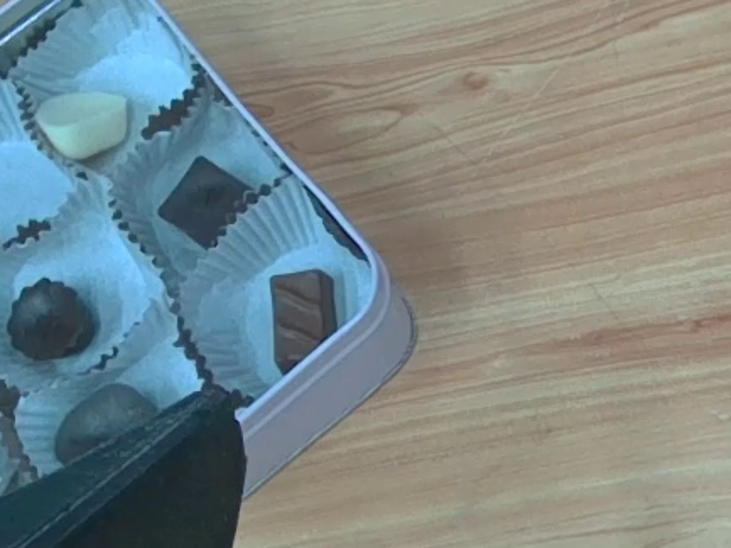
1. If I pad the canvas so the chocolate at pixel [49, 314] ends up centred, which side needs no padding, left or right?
right
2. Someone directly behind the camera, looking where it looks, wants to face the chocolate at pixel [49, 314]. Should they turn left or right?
left
